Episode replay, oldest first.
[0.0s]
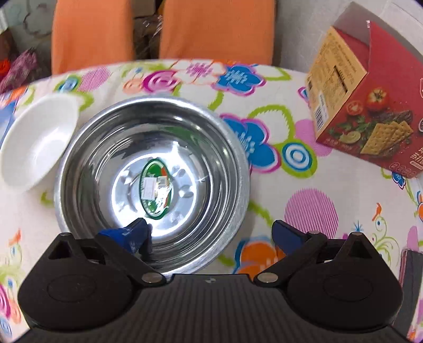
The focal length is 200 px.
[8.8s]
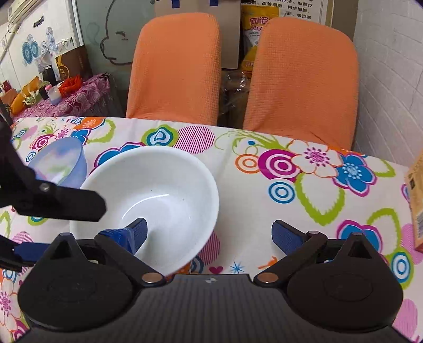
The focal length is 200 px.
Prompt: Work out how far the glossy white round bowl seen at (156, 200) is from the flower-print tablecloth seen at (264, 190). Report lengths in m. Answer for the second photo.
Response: 0.106 meters

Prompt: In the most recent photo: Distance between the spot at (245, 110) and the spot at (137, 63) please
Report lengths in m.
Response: 0.495 meters

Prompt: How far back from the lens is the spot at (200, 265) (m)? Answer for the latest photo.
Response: 0.146 meters

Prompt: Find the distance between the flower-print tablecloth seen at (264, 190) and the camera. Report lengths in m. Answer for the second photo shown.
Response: 0.194 meters

